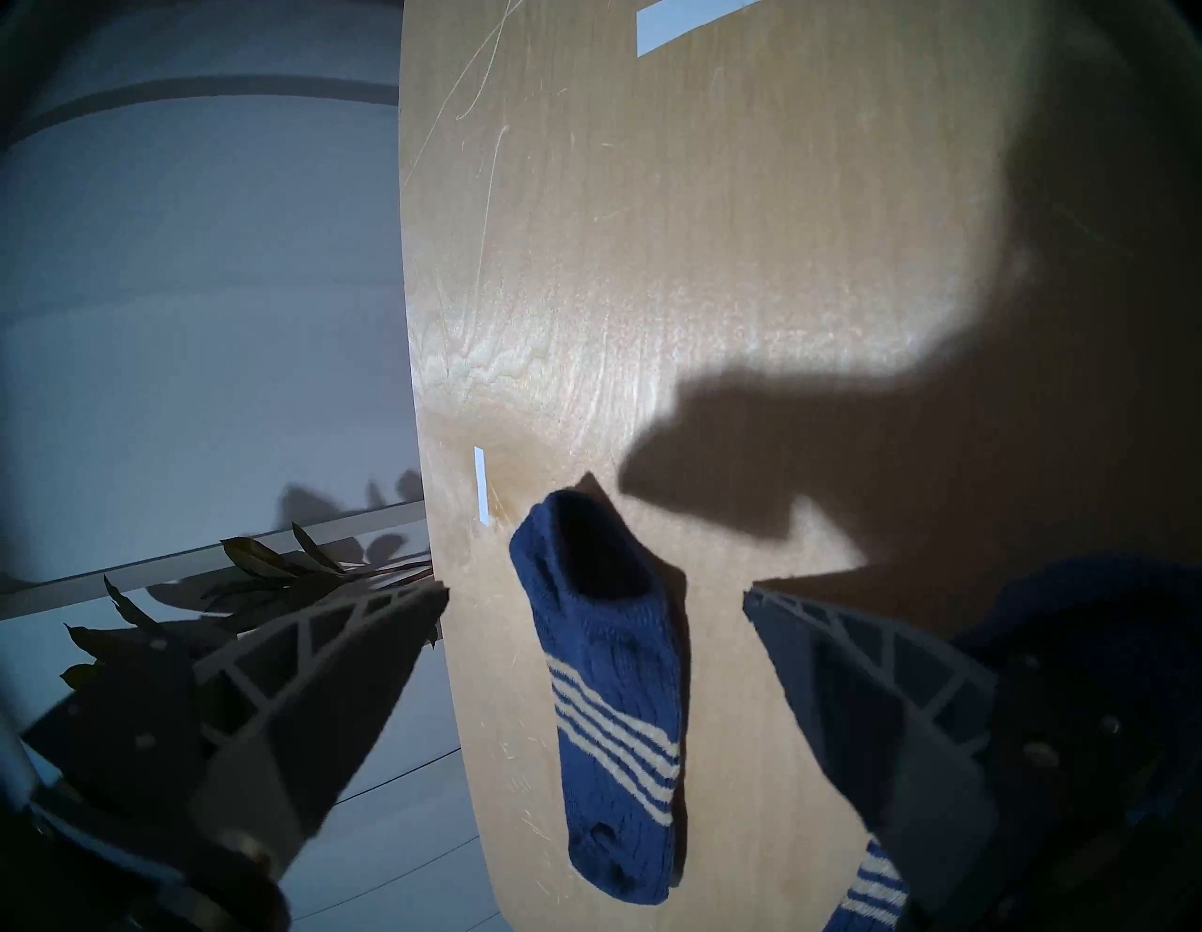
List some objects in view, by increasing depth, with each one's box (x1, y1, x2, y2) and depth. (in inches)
blue striped sock: [510, 490, 681, 904]; 5.5 in
green leafy plant: [61, 523, 432, 689]; 48.7 in

